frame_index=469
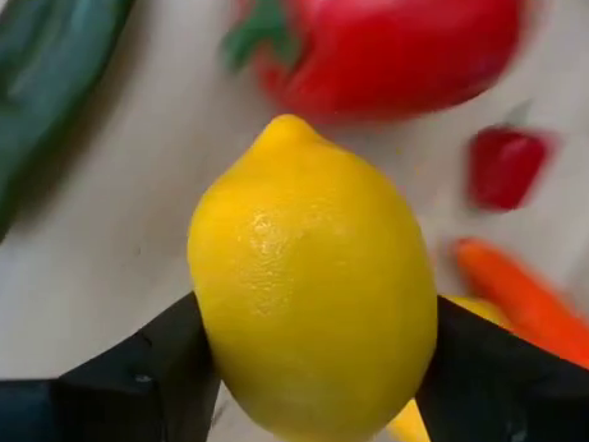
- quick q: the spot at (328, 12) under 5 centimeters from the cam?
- no
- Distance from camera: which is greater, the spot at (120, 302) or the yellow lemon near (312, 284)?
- the spot at (120, 302)
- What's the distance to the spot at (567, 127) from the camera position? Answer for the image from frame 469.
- 20.9 centimeters
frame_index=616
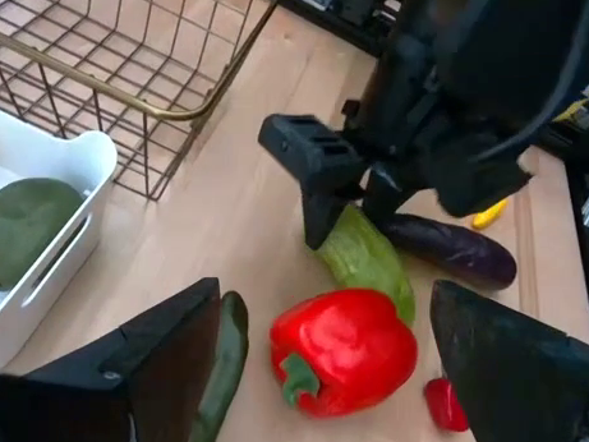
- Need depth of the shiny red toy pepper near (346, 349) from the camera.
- 23.3 centimeters
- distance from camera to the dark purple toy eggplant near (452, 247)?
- 35.5 centimeters
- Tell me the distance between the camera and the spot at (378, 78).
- 25.2 centimeters
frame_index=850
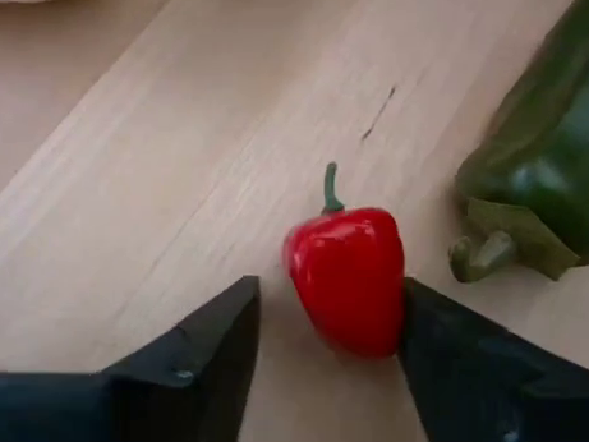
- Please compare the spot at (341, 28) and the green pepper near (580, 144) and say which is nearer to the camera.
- the green pepper near (580, 144)
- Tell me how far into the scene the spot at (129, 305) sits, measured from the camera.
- 10.8 centimeters
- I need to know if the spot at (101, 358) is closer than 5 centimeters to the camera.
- no
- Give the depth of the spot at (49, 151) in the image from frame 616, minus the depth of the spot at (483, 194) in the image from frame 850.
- 14.6 centimeters
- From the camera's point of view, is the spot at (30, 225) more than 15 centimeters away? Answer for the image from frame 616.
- yes
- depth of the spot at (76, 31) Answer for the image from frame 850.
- 12.2 centimeters
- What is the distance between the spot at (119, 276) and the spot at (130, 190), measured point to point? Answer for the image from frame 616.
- 7.0 centimeters
